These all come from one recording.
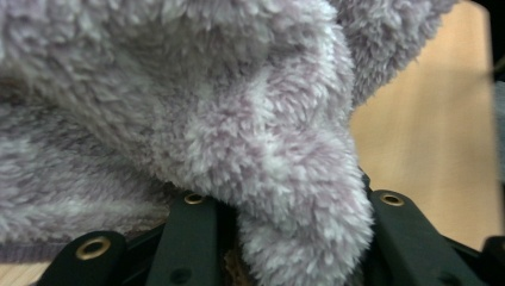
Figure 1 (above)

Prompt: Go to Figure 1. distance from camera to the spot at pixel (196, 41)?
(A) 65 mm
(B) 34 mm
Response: (A)

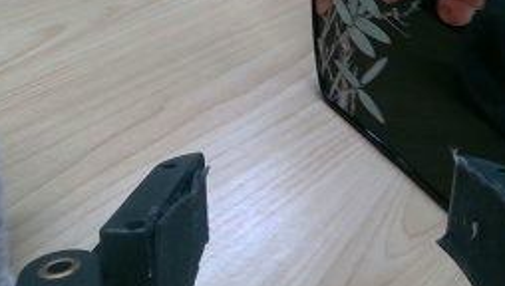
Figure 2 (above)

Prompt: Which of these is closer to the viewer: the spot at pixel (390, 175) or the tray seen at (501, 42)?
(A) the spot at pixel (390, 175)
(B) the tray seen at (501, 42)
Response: (B)

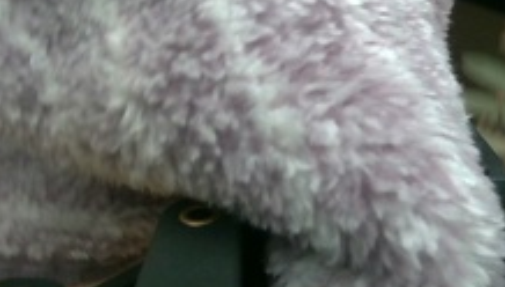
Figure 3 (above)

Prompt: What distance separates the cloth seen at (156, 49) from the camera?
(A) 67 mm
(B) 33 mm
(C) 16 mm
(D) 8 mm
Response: (A)

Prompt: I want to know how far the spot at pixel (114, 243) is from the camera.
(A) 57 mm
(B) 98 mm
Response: (B)

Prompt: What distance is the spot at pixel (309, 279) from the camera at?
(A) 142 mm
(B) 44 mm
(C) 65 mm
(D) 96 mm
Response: (C)

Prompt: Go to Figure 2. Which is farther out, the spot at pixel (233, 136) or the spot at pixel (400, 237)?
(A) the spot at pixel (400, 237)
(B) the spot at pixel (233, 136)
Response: (B)

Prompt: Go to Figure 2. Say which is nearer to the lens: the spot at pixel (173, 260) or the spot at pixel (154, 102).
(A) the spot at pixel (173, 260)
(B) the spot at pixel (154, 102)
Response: (A)

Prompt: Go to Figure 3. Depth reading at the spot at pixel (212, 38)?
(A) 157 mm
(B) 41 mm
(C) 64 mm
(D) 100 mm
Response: (C)

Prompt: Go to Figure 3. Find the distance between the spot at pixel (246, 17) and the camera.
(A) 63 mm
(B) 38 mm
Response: (A)

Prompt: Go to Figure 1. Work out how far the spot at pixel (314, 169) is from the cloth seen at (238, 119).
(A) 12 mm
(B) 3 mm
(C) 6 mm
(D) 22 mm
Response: (D)

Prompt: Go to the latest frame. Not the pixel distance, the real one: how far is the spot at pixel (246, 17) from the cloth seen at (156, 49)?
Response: 13 mm

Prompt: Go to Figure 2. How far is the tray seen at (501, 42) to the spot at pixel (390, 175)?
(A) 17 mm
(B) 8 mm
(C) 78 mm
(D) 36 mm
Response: (C)

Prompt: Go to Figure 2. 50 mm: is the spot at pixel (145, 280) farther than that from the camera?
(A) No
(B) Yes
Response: (B)

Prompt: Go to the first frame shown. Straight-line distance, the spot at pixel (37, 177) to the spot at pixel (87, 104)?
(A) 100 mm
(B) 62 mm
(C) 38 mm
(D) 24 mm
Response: (C)

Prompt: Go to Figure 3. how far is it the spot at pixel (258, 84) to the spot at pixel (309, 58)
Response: 7 mm

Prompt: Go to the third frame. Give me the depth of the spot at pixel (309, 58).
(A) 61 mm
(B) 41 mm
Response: (A)

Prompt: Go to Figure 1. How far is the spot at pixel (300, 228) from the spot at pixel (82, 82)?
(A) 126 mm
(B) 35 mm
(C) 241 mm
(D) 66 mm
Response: (D)

